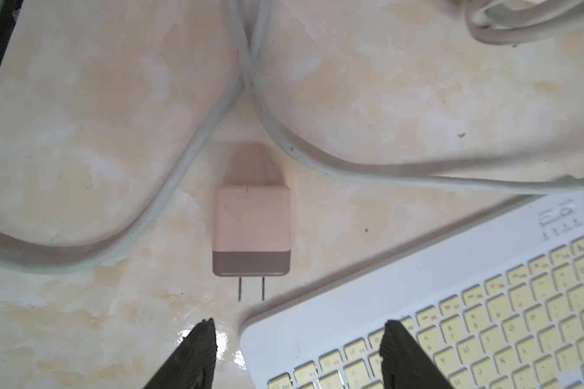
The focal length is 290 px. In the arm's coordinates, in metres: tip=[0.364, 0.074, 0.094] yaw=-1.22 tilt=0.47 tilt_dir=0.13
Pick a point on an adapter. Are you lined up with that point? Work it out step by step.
Adapter: pixel (251, 232)
Going straight down, the gripper lands at: (282, 281)
Error right in the image ≈ -0.016 m
Error up in the image ≈ 0.024 m
Image right, in the arm's axes = (cos(yaw), sin(yaw)) = (cos(-1.22), sin(-1.22)) = (0.344, -0.939)
Image up, in the arm's axes = (-sin(yaw), cos(yaw)) = (0.939, 0.344)
Move = error right * image right + error up * image up = -0.016 * (0.344, -0.939) + 0.024 * (0.939, 0.344) = (0.017, 0.023) m
Target = tip + move = (0.364, 0.074) + (0.017, 0.023) = (0.381, 0.097) m
Distance to move = sqrt(0.017^2 + 0.023^2) = 0.029 m
Lined up (within 0.02 m)? 0.029 >= 0.02, so no
